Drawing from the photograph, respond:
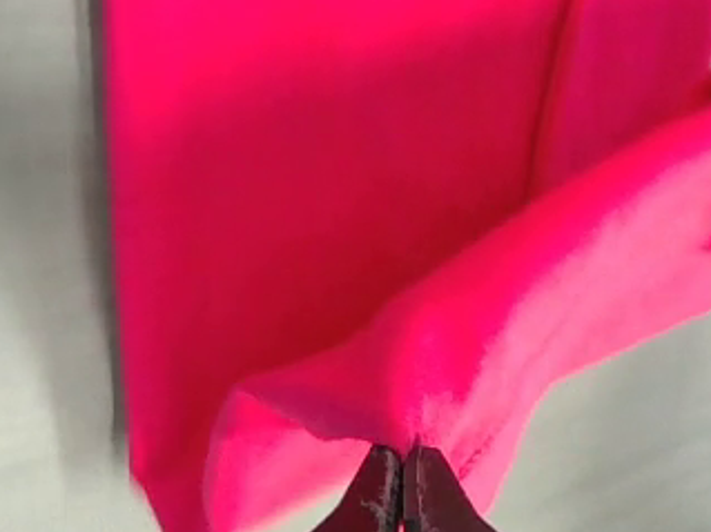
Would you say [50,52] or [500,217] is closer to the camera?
[50,52]

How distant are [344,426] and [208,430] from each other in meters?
0.084

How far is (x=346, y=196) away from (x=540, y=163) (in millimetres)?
71

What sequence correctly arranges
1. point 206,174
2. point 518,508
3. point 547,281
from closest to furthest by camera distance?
point 547,281, point 206,174, point 518,508

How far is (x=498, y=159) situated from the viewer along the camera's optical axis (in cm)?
26.2

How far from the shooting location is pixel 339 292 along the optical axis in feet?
0.795

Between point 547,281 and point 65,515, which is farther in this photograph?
point 65,515

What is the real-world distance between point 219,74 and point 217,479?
3.70 inches

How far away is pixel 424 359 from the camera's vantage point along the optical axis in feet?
0.536

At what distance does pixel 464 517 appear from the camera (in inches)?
4.09

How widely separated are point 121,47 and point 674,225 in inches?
5.31

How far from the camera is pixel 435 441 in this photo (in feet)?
0.512

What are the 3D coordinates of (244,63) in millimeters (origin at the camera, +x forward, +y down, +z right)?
(204, -45, -25)

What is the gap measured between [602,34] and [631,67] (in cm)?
2.1

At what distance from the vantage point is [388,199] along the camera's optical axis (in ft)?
0.794

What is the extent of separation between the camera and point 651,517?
45.5cm

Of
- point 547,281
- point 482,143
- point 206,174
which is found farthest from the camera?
point 482,143

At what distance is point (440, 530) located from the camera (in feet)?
0.325

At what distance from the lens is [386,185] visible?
0.788 ft

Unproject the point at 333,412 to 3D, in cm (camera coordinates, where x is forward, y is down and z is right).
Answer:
(16.0, 2.7, -0.4)

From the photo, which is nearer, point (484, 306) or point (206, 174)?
point (484, 306)

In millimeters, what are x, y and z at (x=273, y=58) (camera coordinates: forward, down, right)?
(208, -47, -18)

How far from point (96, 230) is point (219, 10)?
2.21 inches
